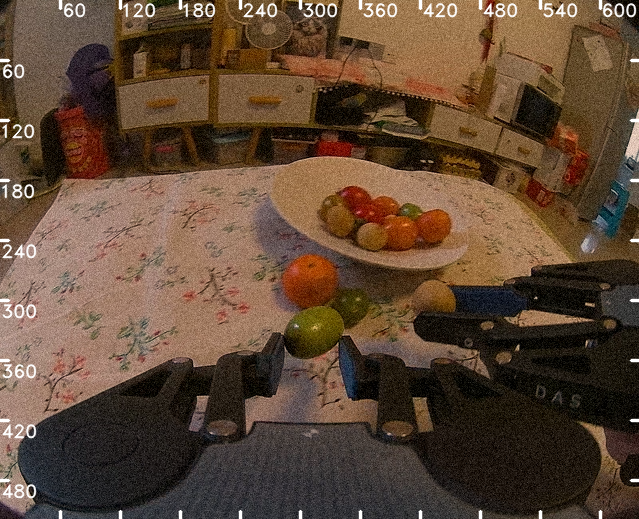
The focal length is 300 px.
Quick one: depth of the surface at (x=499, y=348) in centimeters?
approximately 10.7 cm
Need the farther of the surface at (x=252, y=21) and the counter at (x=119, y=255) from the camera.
the surface at (x=252, y=21)
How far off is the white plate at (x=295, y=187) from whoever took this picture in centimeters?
approximately 30.8 cm
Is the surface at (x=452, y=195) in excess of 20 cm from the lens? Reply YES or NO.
YES
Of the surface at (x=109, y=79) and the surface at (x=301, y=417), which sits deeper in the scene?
the surface at (x=109, y=79)
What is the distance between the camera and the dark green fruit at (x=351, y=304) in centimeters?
approximately 21.9 cm
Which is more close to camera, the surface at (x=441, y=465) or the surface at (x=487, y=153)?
the surface at (x=441, y=465)
